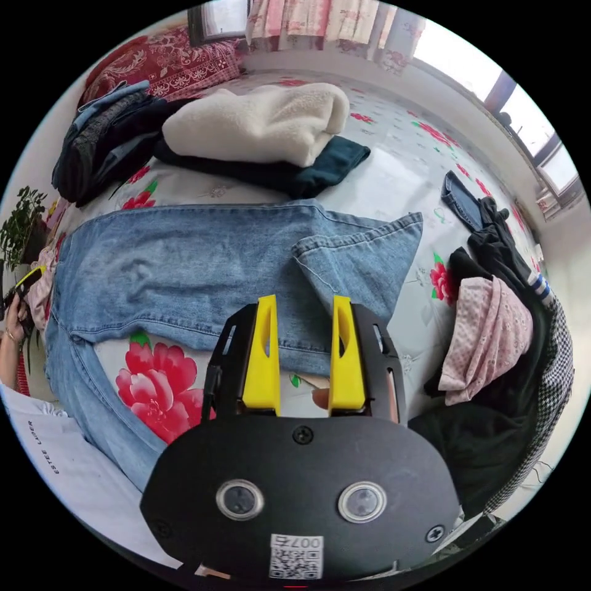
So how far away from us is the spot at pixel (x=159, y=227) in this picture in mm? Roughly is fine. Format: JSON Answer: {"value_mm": 214}
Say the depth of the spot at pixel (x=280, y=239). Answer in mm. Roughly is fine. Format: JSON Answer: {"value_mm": 212}
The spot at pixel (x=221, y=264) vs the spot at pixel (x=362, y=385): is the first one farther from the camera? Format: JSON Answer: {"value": true}
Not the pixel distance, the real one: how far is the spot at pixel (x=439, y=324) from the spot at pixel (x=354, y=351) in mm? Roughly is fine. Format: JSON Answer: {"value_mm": 230}
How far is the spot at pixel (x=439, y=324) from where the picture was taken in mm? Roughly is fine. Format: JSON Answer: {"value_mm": 207}
